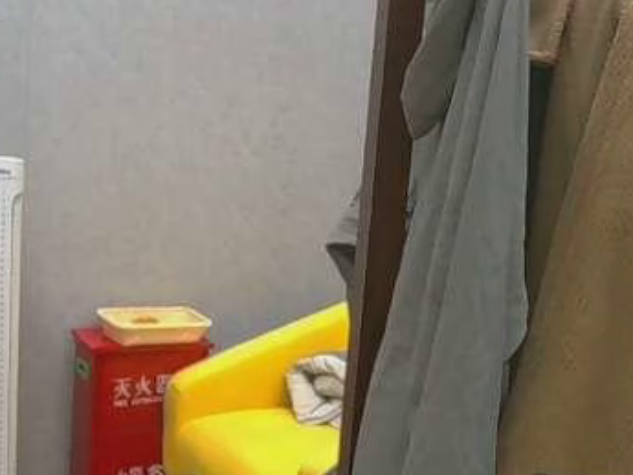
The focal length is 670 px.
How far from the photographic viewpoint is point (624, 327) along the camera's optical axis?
0.494 metres

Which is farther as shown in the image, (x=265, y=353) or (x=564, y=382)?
(x=265, y=353)

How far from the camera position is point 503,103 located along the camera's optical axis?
482 mm

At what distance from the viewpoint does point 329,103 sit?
231.1 centimetres

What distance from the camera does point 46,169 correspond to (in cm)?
188.7

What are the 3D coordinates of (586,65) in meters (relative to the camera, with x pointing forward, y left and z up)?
(0.535, -0.211, 0.134)

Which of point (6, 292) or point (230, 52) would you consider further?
point (230, 52)

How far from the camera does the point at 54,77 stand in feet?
6.191

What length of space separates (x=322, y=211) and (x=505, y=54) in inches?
73.45

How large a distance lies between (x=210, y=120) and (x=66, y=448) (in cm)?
110.9

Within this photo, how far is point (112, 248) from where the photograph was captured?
6.614 feet

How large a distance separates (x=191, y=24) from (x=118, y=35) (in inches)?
8.77

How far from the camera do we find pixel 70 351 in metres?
2.007

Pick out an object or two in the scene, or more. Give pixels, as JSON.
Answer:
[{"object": "yellow seat", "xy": [255, 441]}]

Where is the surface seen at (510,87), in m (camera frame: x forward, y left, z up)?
(0.482, -0.137, 0.105)

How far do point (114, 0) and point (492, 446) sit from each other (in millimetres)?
1809

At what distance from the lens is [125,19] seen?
1.946 m

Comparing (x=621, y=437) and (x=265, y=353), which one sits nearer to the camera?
(x=621, y=437)
